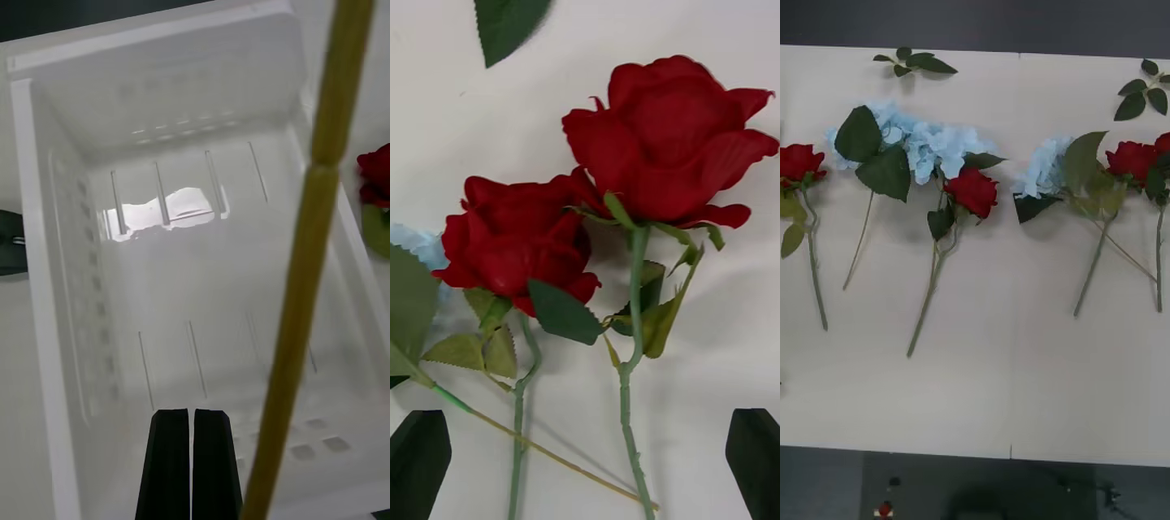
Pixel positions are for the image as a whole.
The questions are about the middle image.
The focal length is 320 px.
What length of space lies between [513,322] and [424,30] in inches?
8.11

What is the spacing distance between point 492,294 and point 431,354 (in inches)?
2.74

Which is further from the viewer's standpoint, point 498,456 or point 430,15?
point 498,456

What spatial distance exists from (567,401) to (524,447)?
0.197 feet

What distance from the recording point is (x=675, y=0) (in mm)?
160

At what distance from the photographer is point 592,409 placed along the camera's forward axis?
218 millimetres

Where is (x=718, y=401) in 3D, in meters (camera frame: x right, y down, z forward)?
(0.082, 0.084, 0.188)

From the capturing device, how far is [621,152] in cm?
12.6

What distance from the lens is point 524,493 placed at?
253 mm

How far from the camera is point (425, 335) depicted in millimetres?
214

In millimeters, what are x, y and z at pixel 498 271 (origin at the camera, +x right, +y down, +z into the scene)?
(-40, 5, 154)

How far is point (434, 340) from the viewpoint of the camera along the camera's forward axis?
254 mm

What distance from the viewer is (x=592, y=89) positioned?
0.181m

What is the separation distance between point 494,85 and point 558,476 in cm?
27.9

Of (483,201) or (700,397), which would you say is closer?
(483,201)

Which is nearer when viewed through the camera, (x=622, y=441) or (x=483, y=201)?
(x=483, y=201)

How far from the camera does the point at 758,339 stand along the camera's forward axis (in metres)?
0.175

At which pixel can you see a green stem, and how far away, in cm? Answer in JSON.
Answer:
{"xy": [626, 423], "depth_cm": 19.7}
